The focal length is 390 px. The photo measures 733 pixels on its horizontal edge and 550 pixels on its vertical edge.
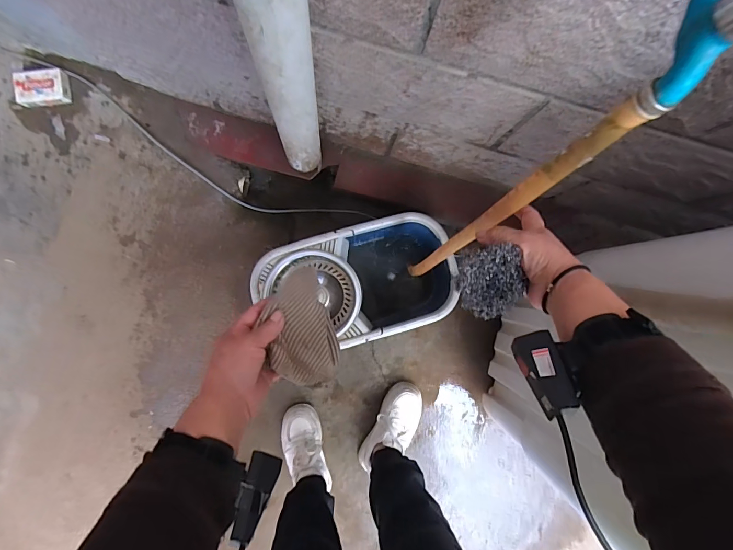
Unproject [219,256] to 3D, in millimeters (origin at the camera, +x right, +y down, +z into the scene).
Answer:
(-378, -48, 995)

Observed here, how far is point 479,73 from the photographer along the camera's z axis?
0.536 metres

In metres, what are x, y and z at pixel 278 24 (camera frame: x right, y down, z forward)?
(-0.088, -0.252, 0.390)

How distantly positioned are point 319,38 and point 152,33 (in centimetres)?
31.7

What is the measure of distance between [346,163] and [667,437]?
2.773ft

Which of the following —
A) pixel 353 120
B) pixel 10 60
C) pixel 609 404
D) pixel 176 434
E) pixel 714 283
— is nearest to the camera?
pixel 609 404

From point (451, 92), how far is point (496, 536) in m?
1.171

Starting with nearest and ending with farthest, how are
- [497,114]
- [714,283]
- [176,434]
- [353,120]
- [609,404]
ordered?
[609,404] → [176,434] → [714,283] → [497,114] → [353,120]

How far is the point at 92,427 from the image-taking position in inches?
34.37

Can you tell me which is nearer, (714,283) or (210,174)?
(714,283)

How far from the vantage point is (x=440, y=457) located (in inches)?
42.51

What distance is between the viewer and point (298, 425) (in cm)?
100.7

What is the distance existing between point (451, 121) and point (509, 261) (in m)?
0.394

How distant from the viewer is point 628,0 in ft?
1.192

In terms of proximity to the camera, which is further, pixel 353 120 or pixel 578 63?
pixel 353 120

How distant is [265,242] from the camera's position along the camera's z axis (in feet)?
3.449

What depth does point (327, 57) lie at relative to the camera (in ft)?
1.893

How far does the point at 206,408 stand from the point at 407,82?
1.737 ft

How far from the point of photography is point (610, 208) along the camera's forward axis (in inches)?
35.82

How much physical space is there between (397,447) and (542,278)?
0.734 meters

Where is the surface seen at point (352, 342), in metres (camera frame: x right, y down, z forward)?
(-0.031, 0.149, 0.858)

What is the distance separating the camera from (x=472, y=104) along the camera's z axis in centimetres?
60.4
